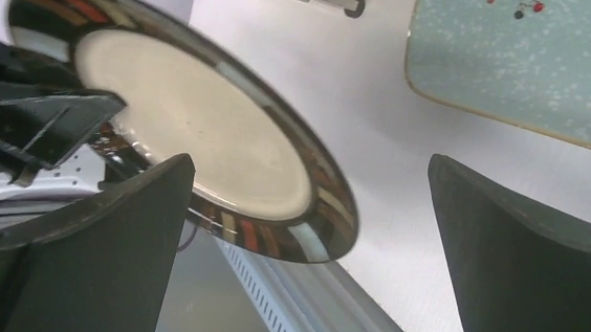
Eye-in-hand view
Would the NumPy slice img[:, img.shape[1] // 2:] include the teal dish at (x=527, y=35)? yes
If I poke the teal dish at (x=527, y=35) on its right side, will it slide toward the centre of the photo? yes
